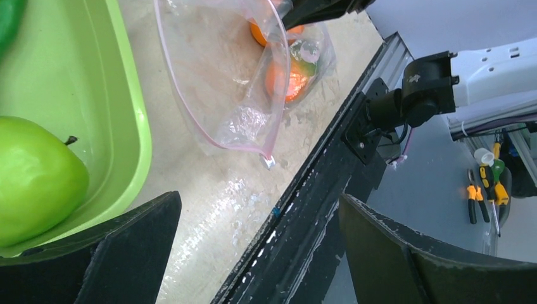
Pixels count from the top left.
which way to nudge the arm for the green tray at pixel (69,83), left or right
left
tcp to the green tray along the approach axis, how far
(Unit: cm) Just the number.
12.6
